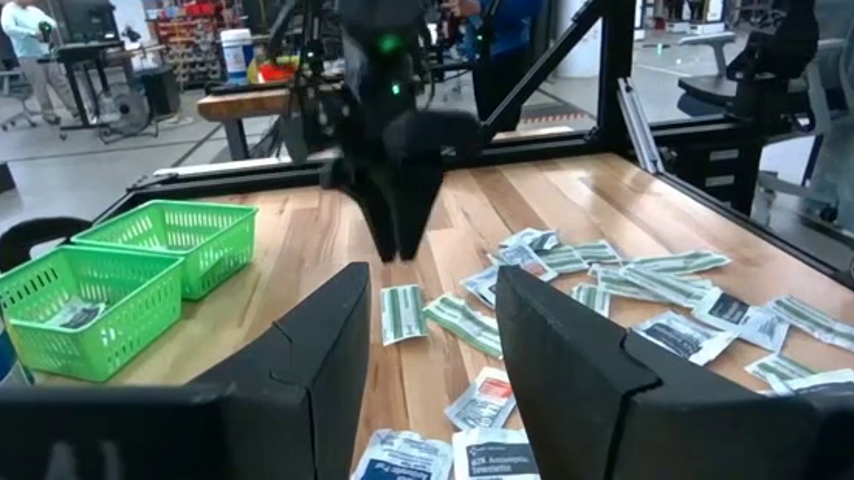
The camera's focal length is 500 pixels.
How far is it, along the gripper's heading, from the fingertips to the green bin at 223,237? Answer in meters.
0.356

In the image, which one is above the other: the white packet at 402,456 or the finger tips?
the finger tips

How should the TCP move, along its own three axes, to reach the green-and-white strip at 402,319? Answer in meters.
left: 0.007, down: 0.176 and forward: 0.265

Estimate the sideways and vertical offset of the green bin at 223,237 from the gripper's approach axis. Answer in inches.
left: 7.1 and down: 5.6

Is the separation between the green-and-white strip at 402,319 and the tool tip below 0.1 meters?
no

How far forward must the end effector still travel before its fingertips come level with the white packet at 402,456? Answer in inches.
5.1

